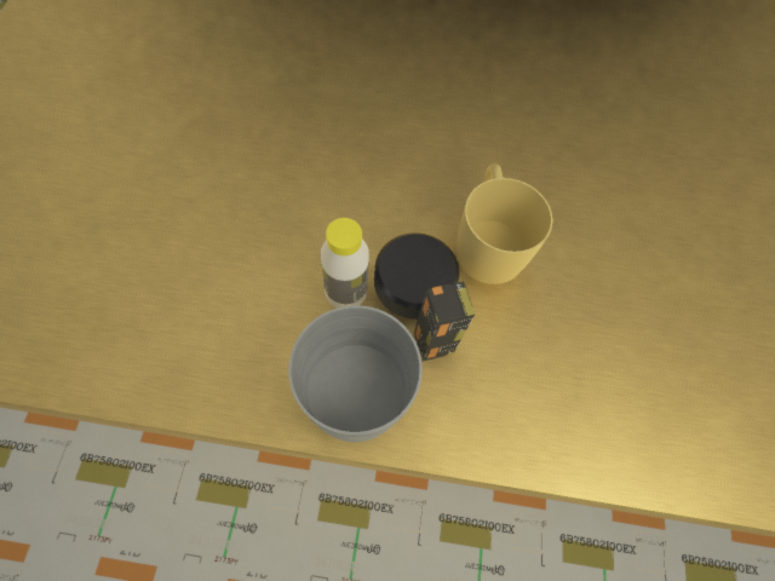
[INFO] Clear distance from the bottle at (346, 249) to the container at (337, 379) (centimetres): 3.3
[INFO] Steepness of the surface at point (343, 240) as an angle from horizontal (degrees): 0
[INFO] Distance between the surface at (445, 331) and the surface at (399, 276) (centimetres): 9.3
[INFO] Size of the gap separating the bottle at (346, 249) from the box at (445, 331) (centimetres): 6.1
